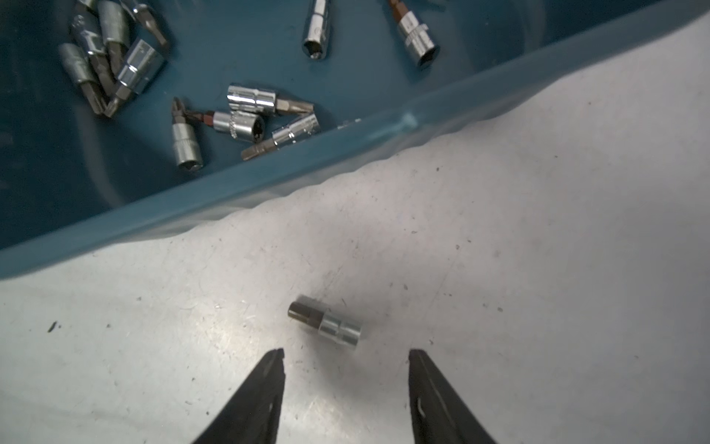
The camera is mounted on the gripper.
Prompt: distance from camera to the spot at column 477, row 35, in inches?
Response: About 4.7 in

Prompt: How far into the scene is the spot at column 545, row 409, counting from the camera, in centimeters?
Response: About 10.9 cm

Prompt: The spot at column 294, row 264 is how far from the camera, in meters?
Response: About 0.118 m

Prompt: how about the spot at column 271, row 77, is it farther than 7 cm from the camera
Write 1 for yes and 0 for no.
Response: 1

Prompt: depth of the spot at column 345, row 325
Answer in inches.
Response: About 4.5 in

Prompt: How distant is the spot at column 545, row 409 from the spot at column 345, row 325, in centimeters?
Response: About 9.4 cm

